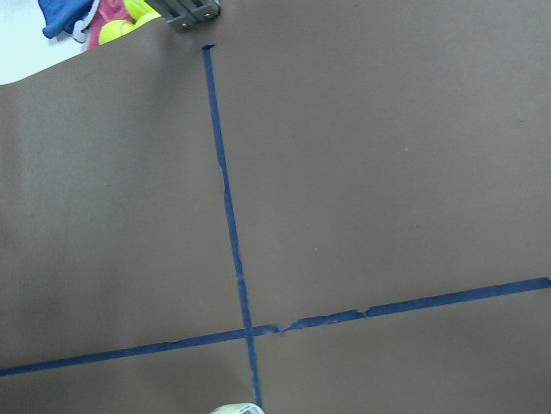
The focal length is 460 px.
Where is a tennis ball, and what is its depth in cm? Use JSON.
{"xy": [114, 29], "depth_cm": 67.8}
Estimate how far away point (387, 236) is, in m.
0.467
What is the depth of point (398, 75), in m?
0.475
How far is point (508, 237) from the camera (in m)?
0.429
